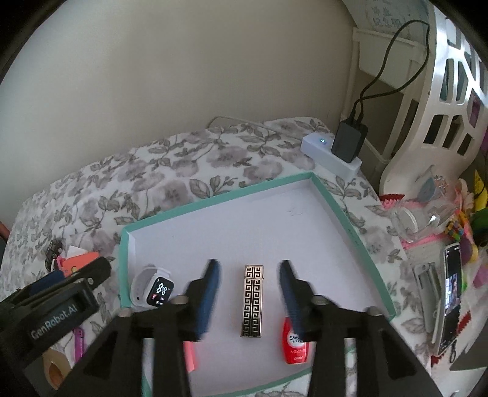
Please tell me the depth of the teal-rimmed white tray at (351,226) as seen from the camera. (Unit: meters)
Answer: 0.210m
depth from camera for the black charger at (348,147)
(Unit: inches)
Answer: 10.1in
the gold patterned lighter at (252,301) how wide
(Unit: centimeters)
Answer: 1.9cm
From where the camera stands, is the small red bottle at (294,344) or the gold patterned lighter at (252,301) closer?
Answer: the small red bottle
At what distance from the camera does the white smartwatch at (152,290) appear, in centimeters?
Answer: 17.2cm
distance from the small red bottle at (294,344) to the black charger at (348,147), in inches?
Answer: 11.1in
